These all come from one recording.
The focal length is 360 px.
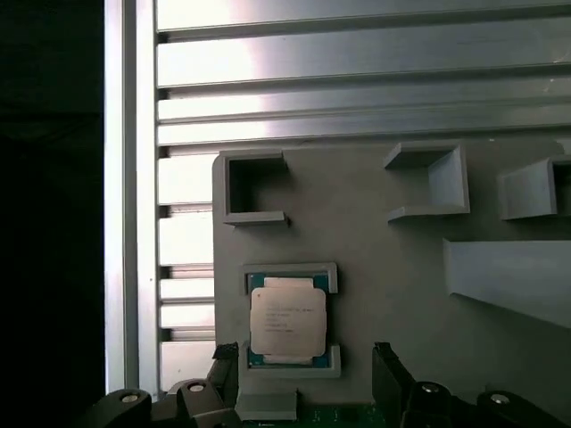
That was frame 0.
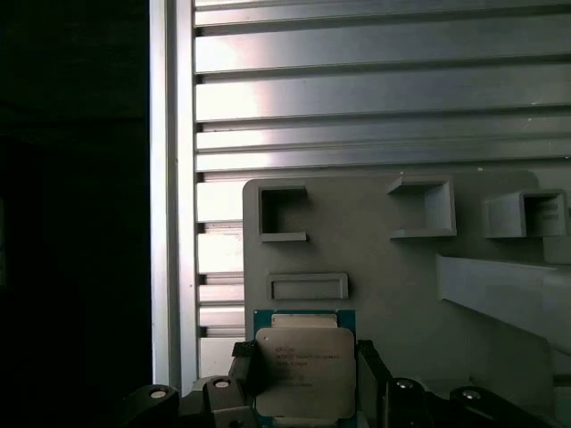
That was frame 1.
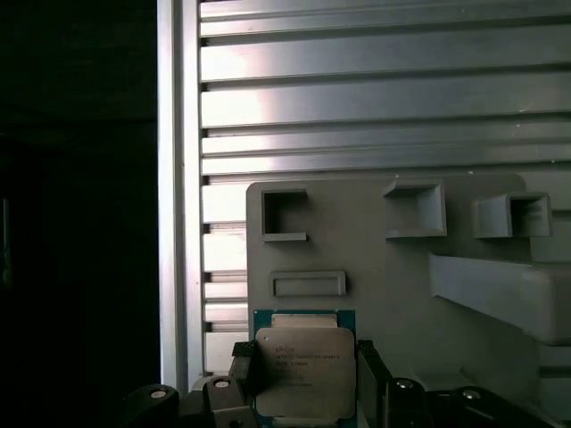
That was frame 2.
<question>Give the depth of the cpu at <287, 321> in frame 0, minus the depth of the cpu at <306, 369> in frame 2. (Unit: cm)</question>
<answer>5.2 cm</answer>
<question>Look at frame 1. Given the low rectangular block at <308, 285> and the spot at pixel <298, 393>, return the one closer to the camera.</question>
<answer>the spot at pixel <298, 393></answer>
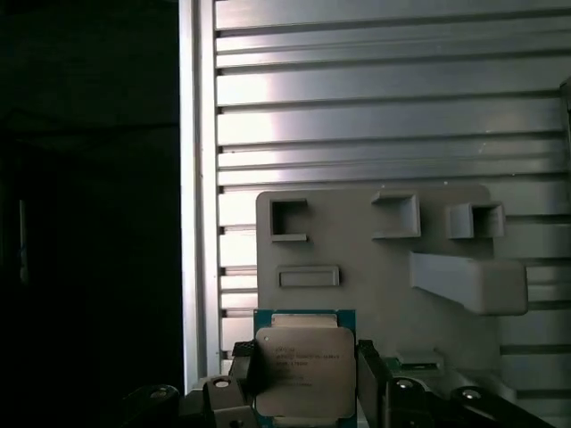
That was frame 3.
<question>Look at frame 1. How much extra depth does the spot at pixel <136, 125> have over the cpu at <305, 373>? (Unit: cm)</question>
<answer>about 100.6 cm</answer>
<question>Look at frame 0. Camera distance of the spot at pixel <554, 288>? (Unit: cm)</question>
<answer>about 12.3 cm</answer>
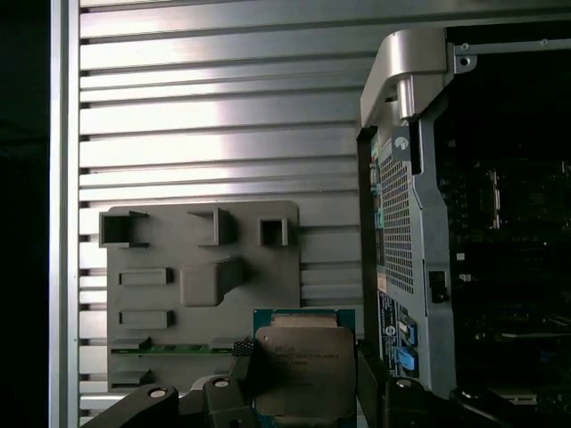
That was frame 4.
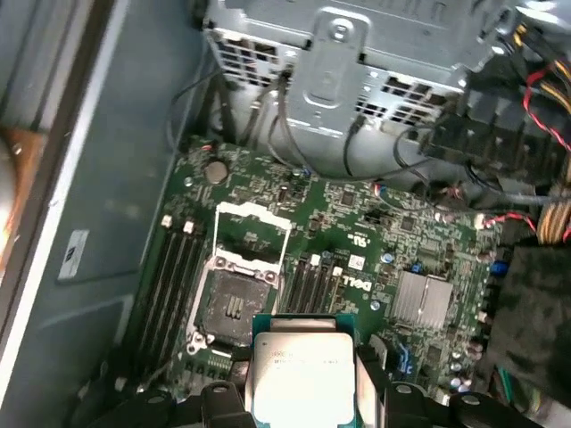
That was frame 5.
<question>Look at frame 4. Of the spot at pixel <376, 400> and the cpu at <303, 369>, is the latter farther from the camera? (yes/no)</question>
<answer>yes</answer>
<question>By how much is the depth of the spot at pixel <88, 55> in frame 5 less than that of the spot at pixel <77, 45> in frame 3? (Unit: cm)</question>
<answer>109.1 cm</answer>
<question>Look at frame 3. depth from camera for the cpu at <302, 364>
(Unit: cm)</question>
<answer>about 14.9 cm</answer>
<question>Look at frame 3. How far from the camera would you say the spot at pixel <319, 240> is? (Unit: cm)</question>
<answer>about 33.3 cm</answer>
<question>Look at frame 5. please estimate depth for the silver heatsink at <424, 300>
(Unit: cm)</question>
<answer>about 30.9 cm</answer>
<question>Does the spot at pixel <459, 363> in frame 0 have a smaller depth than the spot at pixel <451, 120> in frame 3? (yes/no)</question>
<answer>yes</answer>
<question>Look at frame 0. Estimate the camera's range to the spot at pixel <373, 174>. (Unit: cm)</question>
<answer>about 22.0 cm</answer>
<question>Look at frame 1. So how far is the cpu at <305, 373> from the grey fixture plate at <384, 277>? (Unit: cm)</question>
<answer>about 12.9 cm</answer>
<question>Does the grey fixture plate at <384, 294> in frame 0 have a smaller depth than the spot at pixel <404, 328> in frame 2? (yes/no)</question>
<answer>yes</answer>
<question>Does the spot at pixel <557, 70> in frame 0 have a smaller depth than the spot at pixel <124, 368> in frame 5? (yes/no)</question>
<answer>yes</answer>
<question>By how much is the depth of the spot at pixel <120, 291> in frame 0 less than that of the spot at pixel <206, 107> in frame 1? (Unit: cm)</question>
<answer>5.3 cm</answer>
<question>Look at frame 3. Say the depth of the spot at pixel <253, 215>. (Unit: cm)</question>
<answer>about 34.5 cm</answer>
